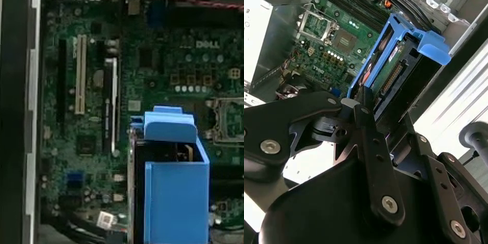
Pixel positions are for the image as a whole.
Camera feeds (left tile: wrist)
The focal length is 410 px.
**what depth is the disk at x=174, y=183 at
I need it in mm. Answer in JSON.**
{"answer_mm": 127}

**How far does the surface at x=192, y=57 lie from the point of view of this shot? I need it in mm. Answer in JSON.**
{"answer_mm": 454}

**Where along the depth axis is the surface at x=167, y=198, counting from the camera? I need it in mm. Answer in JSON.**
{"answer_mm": 127}

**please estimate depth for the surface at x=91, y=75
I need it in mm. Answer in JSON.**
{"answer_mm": 449}

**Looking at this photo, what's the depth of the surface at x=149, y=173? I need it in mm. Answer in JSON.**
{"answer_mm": 126}

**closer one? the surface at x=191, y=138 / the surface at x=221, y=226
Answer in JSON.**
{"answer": "surface at x=191, y=138"}

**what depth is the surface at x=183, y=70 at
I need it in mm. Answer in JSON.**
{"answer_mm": 454}

